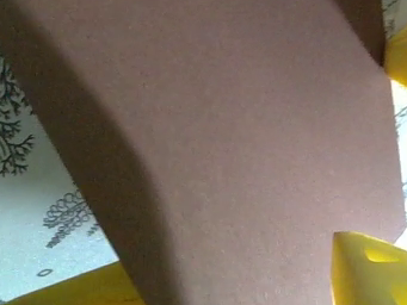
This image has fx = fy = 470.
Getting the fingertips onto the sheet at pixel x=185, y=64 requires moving 0.025 m left, 0.018 m up and 0.058 m forward.
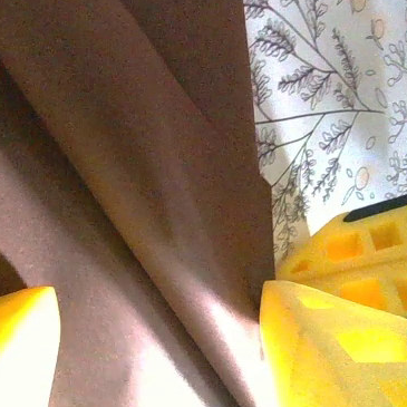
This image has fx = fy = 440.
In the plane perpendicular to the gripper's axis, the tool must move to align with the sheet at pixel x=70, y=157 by 0.019 m left and 0.029 m up.
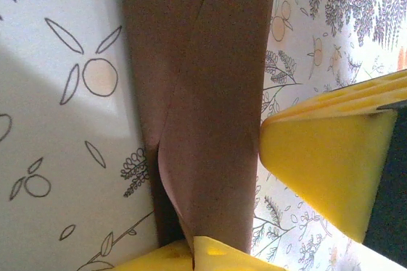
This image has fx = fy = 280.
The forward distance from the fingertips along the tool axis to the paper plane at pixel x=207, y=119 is 0.018 m.
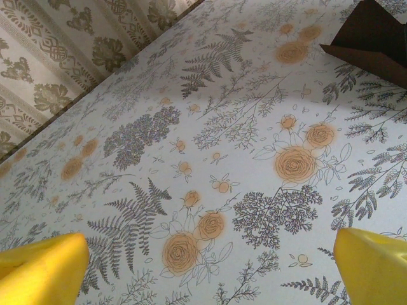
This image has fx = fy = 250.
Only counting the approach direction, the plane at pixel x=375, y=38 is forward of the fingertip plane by 0.225 m.
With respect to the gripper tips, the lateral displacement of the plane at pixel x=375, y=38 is 0.182 m right.
